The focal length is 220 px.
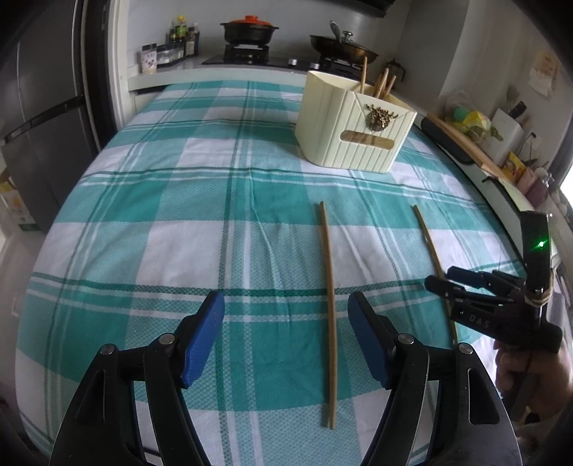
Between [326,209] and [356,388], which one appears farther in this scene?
[326,209]

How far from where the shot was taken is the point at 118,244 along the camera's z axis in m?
0.179

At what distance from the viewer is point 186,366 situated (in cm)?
6.4

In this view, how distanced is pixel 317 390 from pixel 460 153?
2.243ft

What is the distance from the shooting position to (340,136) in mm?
276

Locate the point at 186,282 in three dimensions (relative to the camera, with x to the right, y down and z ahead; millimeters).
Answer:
(-83, 38, 173)

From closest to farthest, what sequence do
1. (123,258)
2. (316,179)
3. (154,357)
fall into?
1. (154,357)
2. (123,258)
3. (316,179)

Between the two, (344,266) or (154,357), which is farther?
(344,266)

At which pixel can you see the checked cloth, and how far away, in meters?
[150,200], 0.222 meters

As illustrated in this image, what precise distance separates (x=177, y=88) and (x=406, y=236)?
0.708m

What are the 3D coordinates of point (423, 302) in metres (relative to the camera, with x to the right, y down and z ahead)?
(0.150, 0.070, 0.198)

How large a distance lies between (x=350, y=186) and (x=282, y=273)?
0.570 feet

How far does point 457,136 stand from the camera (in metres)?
0.492

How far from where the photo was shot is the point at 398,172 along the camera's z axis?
1.182 ft

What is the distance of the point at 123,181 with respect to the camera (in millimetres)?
234

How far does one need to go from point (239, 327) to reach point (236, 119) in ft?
1.237

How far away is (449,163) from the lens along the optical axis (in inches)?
19.24

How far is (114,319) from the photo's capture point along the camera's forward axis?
0.136 metres
